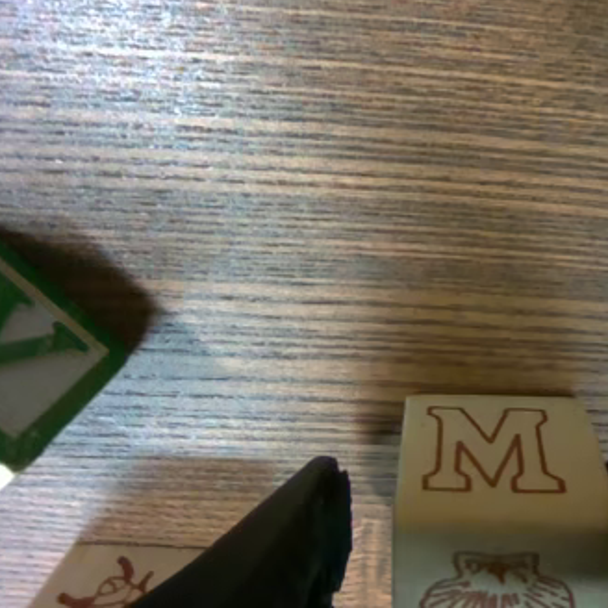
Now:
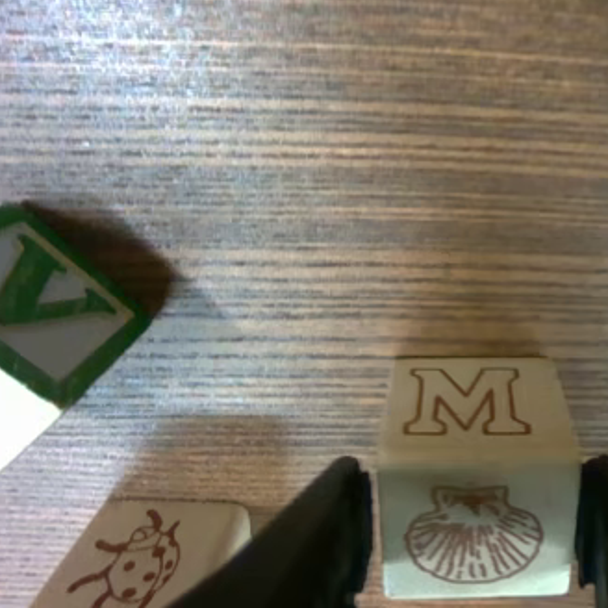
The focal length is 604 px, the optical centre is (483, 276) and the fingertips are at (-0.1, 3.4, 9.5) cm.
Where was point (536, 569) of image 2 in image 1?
out of view
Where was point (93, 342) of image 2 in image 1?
[59, 386]
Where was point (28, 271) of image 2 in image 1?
out of view
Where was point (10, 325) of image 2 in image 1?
out of view
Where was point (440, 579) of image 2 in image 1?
out of view
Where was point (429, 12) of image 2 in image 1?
[449, 30]
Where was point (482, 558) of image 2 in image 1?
out of view
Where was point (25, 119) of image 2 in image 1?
out of view
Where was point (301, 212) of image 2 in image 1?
[297, 244]
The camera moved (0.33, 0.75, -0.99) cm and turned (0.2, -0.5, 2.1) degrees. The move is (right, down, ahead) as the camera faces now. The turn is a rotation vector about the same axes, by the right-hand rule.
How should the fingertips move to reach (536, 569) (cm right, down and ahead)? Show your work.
Match in image 1: out of view, so can't triangulate
Depth by eye ≈ 9.6 cm
Right of the camera = (x − centre x) × depth ÷ focal length = (536 − 483) × 9.6 ÷ 604 = 0.8 cm
Down from the camera = (y − centre y) × depth ÷ focal length = (569 − 276) × 9.6 ÷ 604 = 4.7 cm
From the fingertips = (right, down, depth) − fingertips = (0.8, 4.7, 9.6) − (-0.1, 3.4, 9.5) = (0.9, 1.3, 0.1) cm
Between the fingers? maybe
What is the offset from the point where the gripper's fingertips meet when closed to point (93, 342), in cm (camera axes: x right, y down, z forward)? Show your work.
Match in image 1: (59, 386)
Lens distortion: small
Without the rotation = (59, 386) rotated by (-0.2, 0.5, -2.1) degrees = (71, 403)
Shift in y = 403 − 342 = 61 px
Pixels from centre = 403 − 276 = 127 px
Depth = (focal length × move down − pixels from centre × move ahead) ÷ shift = (604 × 0.75 − 127 × (-0.99)) ÷ 61 = (453 − (-125.73)) ÷ 61 = 578.73 ÷ 61 = 9.5 cm
Right of the camera = (x − centre x) × depth ÷ focal length = (93 − 483) × 9.5 ÷ 604 = -6.1 cm
Down from the camera = (y − centre y) × depth ÷ focal length = (342 − 276) × 9.5 ÷ 604 = 1.0 cm
From the fingertips = (right, down, depth) − fingertips = (-6.1, 1.0, 9.5) − (-0.1, 3.4, 9.5) = (-6.0, -2.4, 0.0) cm
Between the fingers? no
